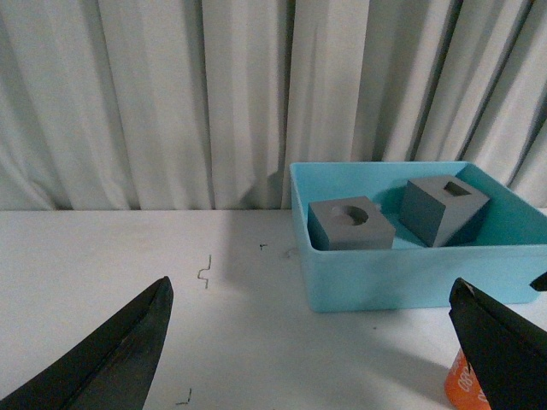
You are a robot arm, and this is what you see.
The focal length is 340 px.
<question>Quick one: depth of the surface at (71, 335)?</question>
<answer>Estimated at 397 millimetres.</answer>
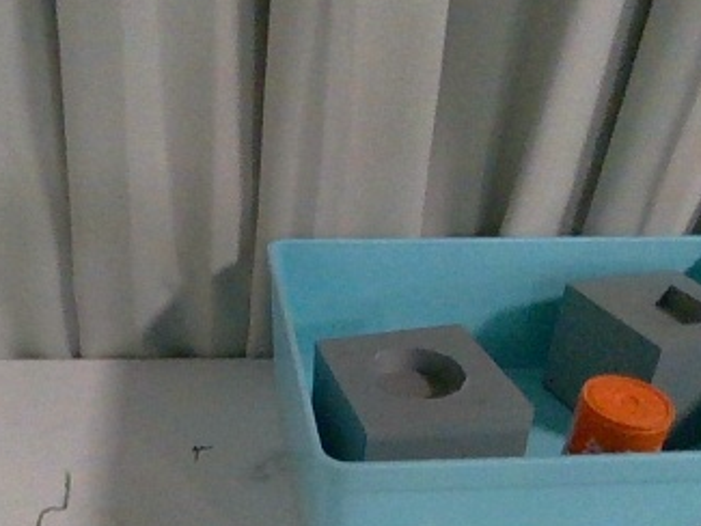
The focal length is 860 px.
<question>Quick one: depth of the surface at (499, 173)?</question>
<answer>Estimated at 610 millimetres.</answer>
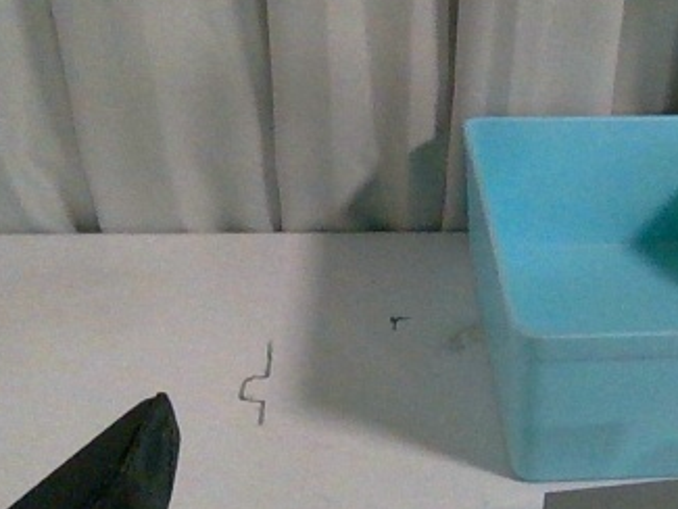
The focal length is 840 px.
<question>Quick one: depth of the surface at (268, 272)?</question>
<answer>Estimated at 600 millimetres.</answer>
